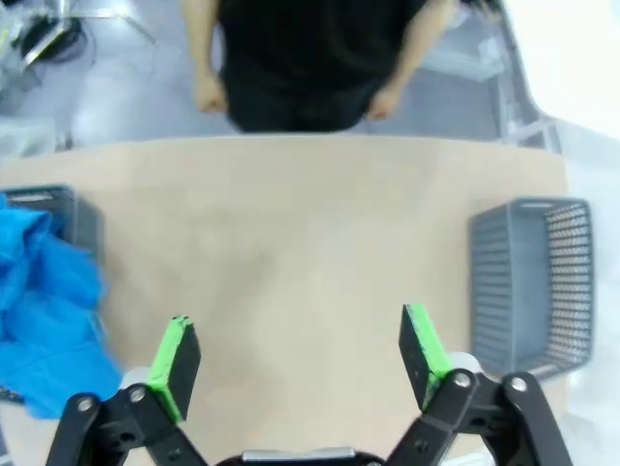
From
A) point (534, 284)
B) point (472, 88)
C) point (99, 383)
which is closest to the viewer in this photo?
point (99, 383)

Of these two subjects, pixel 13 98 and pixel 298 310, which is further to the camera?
pixel 13 98

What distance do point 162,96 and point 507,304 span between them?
1.486 m

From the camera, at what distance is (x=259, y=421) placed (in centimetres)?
51.4

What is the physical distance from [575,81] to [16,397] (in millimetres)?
1338

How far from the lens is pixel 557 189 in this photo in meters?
0.645

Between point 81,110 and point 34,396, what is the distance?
147.3 cm

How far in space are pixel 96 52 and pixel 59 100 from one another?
0.294 metres

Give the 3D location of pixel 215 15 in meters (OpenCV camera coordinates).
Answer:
(-0.156, -0.364, 0.510)

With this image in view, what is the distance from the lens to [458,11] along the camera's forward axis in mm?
1559

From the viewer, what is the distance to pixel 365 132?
153.9 cm

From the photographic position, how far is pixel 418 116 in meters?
1.594

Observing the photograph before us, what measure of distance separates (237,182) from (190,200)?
77 mm

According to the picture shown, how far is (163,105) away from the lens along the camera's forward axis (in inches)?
54.92

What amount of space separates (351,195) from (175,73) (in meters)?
1.253

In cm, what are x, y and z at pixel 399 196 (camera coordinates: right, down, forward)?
(14.9, -6.0, 58.4)

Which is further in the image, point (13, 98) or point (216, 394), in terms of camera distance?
point (13, 98)

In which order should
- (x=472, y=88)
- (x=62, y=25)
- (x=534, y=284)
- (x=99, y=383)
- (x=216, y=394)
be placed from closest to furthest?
(x=99, y=383)
(x=216, y=394)
(x=534, y=284)
(x=62, y=25)
(x=472, y=88)

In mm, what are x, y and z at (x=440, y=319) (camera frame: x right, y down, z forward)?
(223, 147, 575)

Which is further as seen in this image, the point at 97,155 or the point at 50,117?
the point at 50,117

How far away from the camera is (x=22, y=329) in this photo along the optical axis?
0.296 metres

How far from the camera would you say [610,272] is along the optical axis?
132.2 centimetres

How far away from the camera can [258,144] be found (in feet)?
1.828
